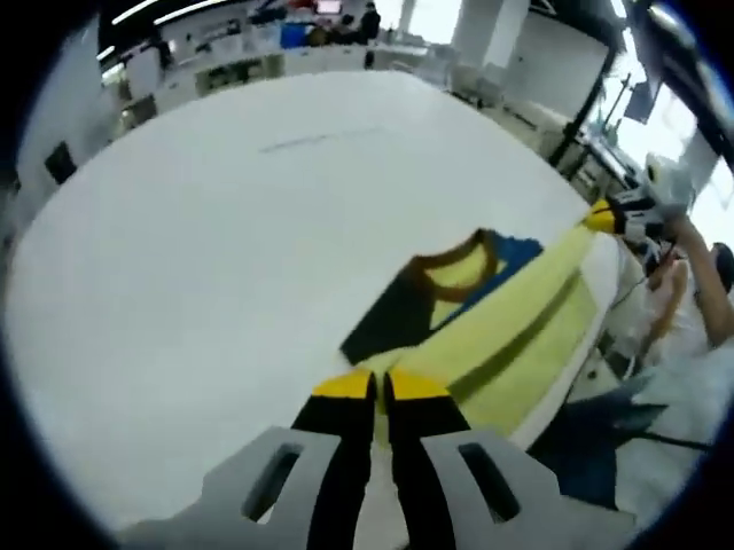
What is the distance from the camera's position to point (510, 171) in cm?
45.6

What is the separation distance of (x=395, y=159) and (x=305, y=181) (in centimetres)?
16.0

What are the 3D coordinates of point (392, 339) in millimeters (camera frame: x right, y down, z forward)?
(15, 65, 219)

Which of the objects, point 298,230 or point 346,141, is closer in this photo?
point 298,230

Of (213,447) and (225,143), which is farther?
(225,143)

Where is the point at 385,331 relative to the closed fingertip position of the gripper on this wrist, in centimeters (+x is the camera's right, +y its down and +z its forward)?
(1.1, 0.7, 9.8)

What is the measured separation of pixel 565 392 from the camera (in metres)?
0.205

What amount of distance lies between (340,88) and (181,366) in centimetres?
79.4

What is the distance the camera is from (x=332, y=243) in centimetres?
27.2

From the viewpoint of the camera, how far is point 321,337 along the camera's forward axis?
0.213 metres

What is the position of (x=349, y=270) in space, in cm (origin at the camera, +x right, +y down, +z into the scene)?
(-2.9, 0.1, 25.6)

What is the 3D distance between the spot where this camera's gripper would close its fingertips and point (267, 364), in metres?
0.120

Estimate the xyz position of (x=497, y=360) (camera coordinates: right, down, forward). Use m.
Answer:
(0.119, 0.090, 0.209)

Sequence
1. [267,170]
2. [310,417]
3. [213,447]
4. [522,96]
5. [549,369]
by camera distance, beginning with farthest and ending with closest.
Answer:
[522,96], [267,170], [549,369], [213,447], [310,417]

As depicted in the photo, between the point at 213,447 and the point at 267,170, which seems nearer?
the point at 213,447

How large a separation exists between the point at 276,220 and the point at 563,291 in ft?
1.305

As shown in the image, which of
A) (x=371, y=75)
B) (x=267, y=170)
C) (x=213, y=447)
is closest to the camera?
(x=213, y=447)

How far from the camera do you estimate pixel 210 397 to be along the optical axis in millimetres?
160

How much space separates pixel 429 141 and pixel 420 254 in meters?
0.312

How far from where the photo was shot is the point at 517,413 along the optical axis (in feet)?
0.606

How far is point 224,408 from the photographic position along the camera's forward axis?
158 mm

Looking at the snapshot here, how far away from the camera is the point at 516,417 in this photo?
0.597ft

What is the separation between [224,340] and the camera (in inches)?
7.57

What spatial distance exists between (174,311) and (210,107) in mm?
686

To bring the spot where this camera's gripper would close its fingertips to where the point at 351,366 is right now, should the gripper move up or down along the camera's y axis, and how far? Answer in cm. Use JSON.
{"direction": "down", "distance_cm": 3.5}

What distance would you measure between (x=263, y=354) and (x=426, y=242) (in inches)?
8.69

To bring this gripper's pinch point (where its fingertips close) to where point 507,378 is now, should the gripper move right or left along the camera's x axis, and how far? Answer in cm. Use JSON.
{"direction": "right", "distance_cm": 13.4}
